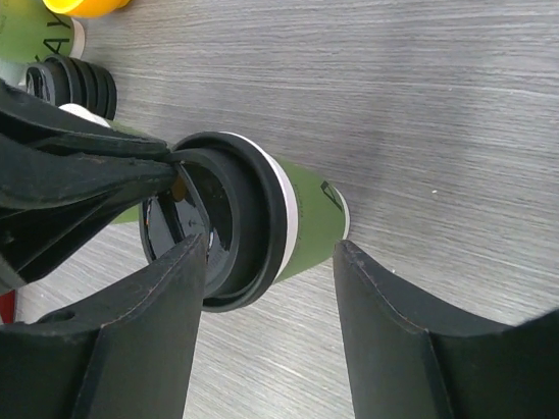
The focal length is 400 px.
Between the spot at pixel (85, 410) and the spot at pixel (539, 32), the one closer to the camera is the spot at pixel (85, 410).
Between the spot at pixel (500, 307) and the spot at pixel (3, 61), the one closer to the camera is the spot at pixel (500, 307).
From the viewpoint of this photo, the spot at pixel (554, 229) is 21.8cm away.
